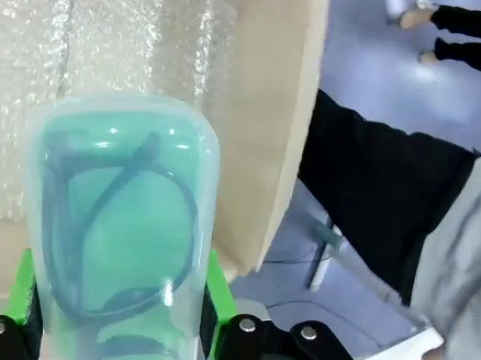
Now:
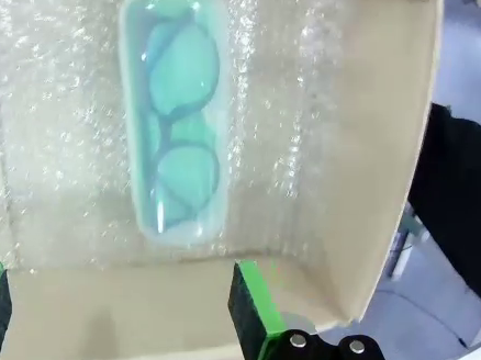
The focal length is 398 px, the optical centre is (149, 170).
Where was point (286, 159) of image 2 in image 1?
hidden
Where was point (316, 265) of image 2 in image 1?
[216, 217]
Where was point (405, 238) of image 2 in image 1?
[323, 249]
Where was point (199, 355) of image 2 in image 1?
hidden
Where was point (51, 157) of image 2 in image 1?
out of view
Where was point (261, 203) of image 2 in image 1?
hidden
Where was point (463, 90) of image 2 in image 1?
[382, 110]
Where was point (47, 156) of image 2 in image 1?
out of view
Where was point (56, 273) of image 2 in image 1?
out of view
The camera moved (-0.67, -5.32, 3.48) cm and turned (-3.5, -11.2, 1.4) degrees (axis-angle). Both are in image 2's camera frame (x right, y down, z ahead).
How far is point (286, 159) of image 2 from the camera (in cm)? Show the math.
In image 1: hidden, so can't triangulate
Estimated depth ≈ 27.5 cm
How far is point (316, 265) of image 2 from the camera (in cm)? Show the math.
In image 1: (216, 217)
Lens distortion: too large to triangulate
Estimated depth ≈ 27.0 cm
